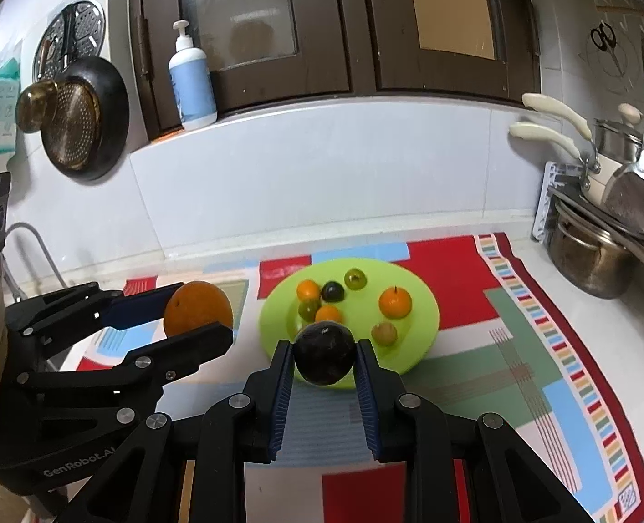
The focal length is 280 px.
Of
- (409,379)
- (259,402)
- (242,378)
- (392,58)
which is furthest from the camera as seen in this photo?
(392,58)

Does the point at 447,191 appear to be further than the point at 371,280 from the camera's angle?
Yes

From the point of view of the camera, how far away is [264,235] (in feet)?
1.503

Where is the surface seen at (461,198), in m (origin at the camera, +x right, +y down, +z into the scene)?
(0.239, -0.111, 0.431)

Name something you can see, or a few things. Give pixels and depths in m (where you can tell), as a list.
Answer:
- brown cabinet doors (447, 28)
- pump bottle (192, 87): 0.323 m
- stainless pot (590, 251)
- colourful patchwork mat (524, 369): 0.239 m
- green plate (424, 319): 0.310 m

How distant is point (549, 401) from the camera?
0.198 meters

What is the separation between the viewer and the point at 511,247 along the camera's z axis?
1.380 ft

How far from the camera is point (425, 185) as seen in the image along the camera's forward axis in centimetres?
42.0

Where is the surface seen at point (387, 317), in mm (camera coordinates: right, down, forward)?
(81, 69, 332)

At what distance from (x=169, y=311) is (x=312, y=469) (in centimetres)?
18.5

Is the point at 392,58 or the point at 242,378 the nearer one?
the point at 242,378

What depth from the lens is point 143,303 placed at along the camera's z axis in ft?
0.444

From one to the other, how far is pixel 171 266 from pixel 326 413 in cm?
38.1

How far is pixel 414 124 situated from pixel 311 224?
22.8 centimetres

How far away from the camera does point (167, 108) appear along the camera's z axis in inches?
15.05

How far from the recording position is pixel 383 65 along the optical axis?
1.206 ft

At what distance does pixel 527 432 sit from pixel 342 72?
536mm

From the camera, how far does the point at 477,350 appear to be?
0.911ft
